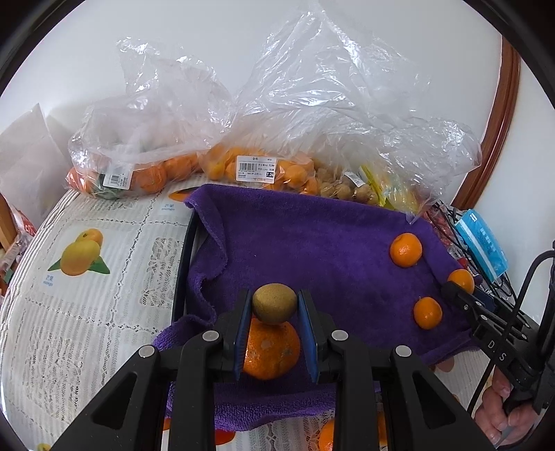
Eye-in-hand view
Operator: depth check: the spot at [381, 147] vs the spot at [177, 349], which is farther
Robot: the spot at [381, 147]
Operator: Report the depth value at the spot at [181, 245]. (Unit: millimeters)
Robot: 196 millimetres
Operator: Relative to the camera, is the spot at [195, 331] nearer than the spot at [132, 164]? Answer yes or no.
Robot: yes
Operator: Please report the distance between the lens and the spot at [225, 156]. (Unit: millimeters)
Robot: 271 millimetres
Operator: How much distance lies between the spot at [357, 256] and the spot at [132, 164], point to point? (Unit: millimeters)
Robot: 284 millimetres
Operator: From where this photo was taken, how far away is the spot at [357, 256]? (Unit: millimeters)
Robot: 235 millimetres
